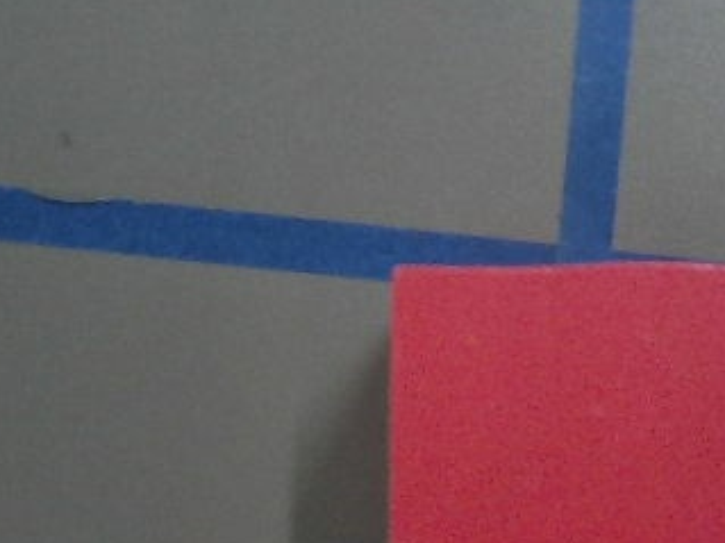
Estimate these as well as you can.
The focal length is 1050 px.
Query: Tell me the distance from the camera to the spot at pixel (398, 419). I need it in cm.
Result: Around 14.2 centimetres.
Query: What's the depth to the spot at pixel (10, 337)? I need it in cm.
Result: Roughly 20.1 centimetres.
Query: Farther one, the spot at pixel (555, 439) or the spot at pixel (321, 180)?
Result: the spot at pixel (321, 180)
Query: Estimate how far from the lens the spot at pixel (551, 282) is. I need it in cm.
Result: Approximately 14.1 centimetres.
Query: Say the depth of the spot at pixel (510, 432). I need it in cm.
Result: Around 14.0 centimetres.
Query: How far does the spot at pixel (676, 435) lie from the point of view of this shot? I need it in cm.
Result: The spot at pixel (676, 435) sits about 13.8 centimetres away.
